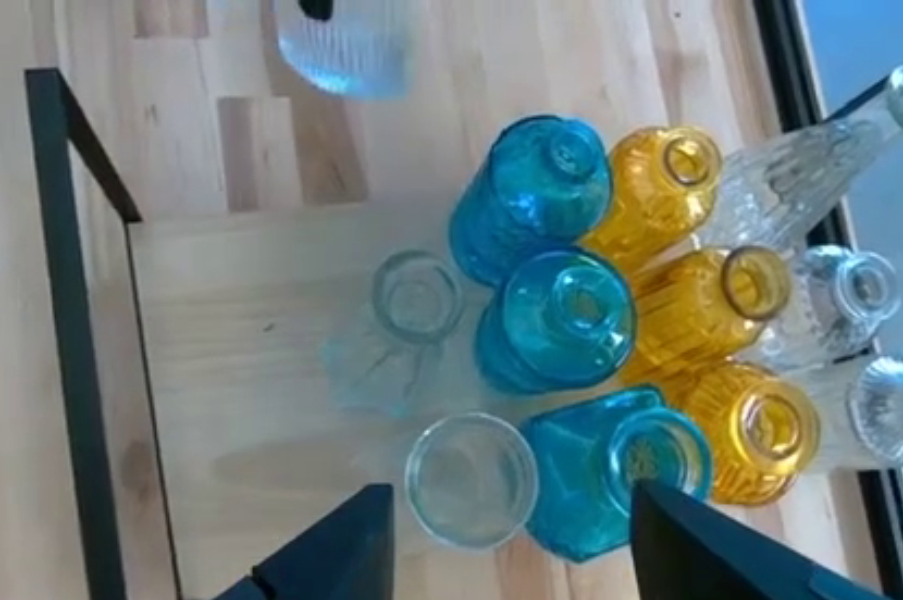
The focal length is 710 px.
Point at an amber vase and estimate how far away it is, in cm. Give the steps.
Location: (708, 296)
Opposite edges: (678, 259), (718, 360)
Apparent span = √((718 − 678)² + (360 − 259)²) = 109 px
Real span ≈ 5.3 cm
Depth = focal length × real span / apparent span = 710 × 5.3 / 109 = 34.5 cm
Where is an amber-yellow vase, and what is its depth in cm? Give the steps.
Location: (751, 411)
Opposite edges: (730, 362), (778, 497)
Apparent span = √((778 − 730)² + (497 − 362)²) = 143 px
Real span ≈ 6.8 cm
Depth = focal length × real span / apparent span = 710 × 6.8 / 143 = 33.8 cm
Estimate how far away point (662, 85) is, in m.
0.513
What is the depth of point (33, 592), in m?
0.370
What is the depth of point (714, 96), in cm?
52.2
